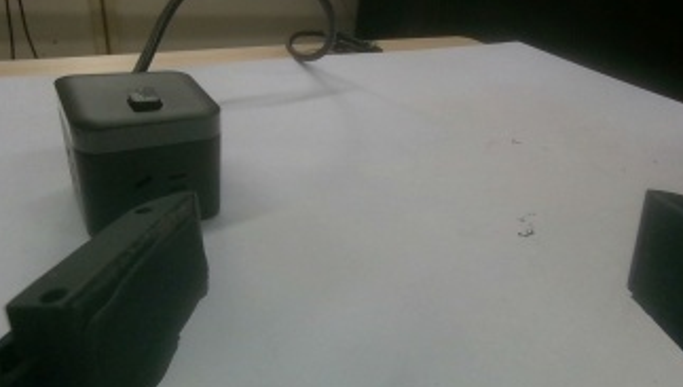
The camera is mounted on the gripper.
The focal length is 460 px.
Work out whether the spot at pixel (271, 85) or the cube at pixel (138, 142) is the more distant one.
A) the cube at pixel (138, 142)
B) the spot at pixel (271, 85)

B

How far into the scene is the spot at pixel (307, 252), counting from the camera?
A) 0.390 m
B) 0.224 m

B

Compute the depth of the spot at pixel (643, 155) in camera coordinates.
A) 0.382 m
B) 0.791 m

A

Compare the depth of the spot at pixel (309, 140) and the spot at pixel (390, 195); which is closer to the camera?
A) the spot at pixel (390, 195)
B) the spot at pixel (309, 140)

A

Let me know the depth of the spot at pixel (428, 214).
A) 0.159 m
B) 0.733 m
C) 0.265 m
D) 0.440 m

C

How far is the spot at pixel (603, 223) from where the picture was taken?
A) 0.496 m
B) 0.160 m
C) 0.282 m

C

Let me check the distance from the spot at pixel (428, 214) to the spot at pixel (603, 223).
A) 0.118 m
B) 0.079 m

A

